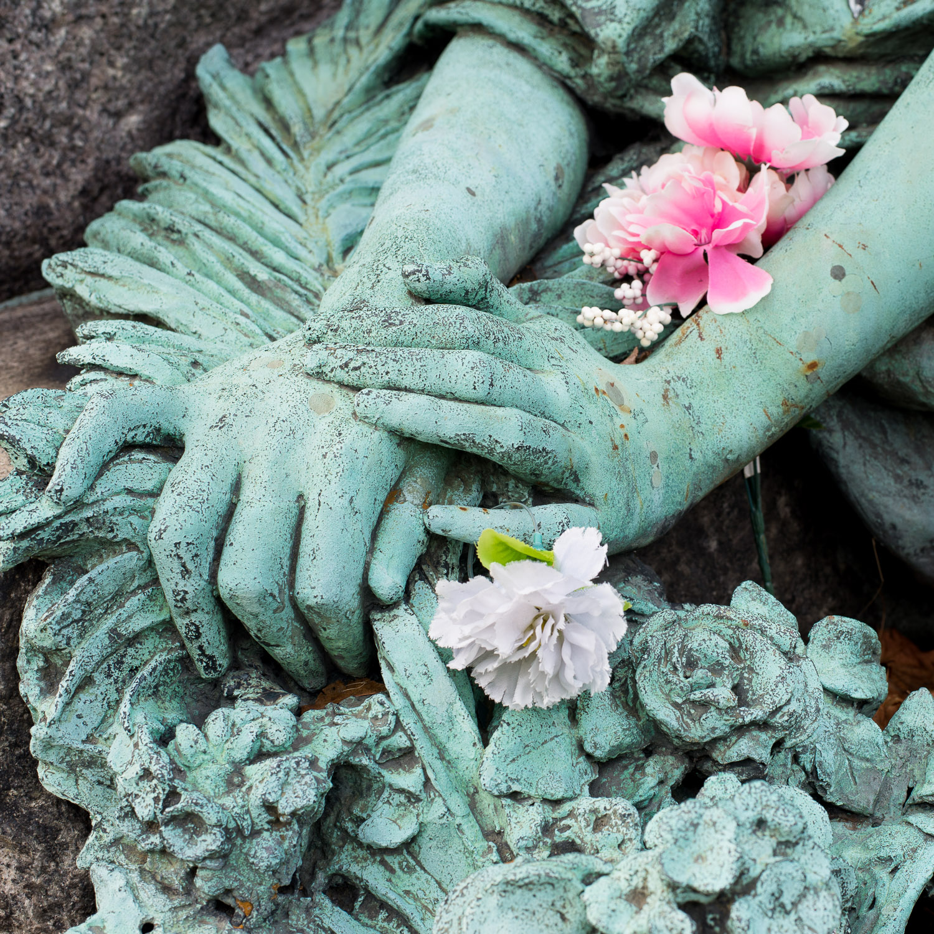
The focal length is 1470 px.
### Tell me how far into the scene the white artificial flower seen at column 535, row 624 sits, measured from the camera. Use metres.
Depth: 0.49 m.

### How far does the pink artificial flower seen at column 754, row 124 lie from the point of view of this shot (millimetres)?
Around 615 mm.

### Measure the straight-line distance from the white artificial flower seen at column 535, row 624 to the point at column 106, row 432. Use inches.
Roughly 7 in.

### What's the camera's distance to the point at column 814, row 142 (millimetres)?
Maybe 607 mm.

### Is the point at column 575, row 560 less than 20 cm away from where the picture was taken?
No

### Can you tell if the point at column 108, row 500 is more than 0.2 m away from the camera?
Yes

